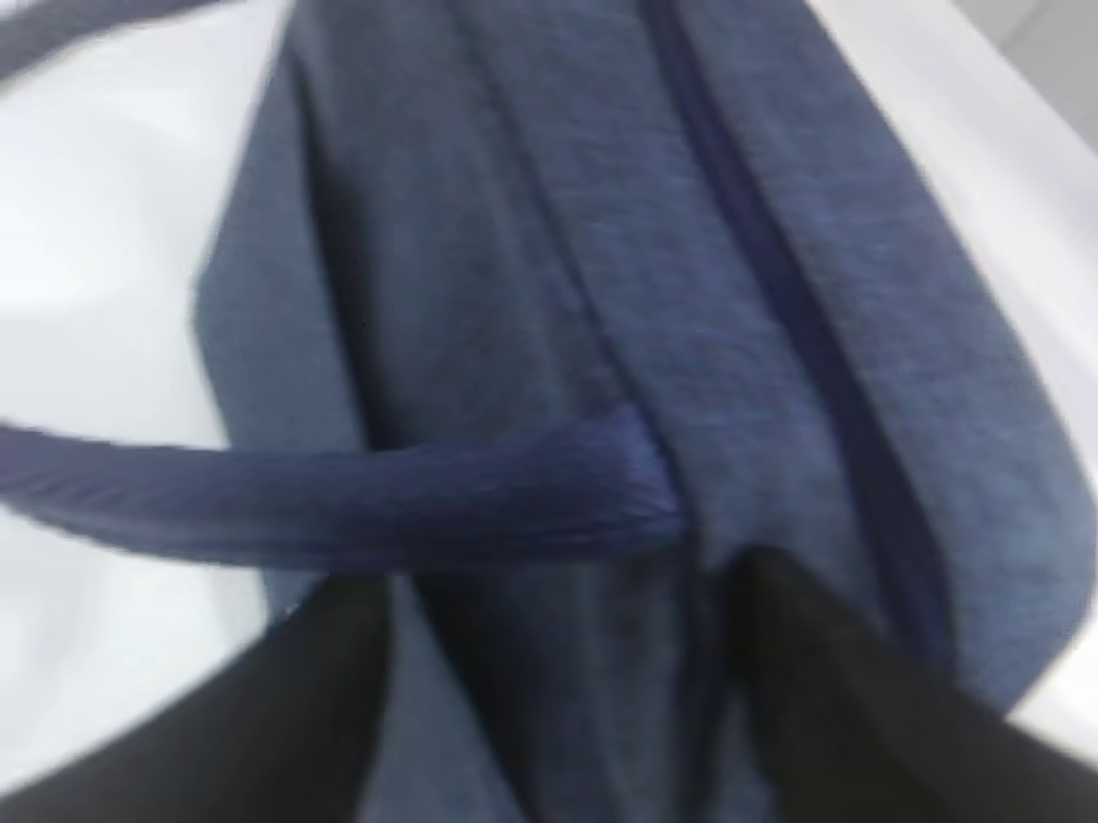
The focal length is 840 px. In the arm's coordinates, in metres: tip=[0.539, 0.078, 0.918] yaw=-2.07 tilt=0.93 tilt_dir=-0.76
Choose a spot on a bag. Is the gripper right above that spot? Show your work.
Bag: at (611, 266)
Where the gripper would land: (564, 605)
Error right in the picture ≈ 0.000 m
Error up in the picture ≈ 0.044 m
Picture right, in the arm's axes = (cos(yaw), sin(yaw)) = (cos(-2.07), sin(-2.07)) = (-0.479, -0.878)
Picture up, in the arm's axes = (-sin(yaw), cos(yaw)) = (0.878, -0.479)
Move = error right × picture right + error up × picture up = 0.000 × (-0.479, -0.878) + 0.044 × (0.878, -0.479) = (0.039, -0.021) m
New position = tip + move = (0.539, 0.078) + (0.039, -0.021) = (0.578, 0.057) m
Distance to move = √(0.039² + (-0.021)²) = 0.044 m
Lined up (within 0.02 m)? 0.044 ≥ 0.02, so no
